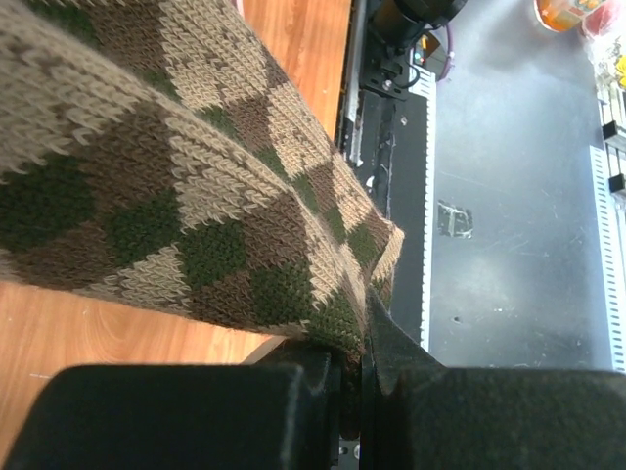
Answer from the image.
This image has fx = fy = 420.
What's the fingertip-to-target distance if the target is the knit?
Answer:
Approximately 0.093 meters
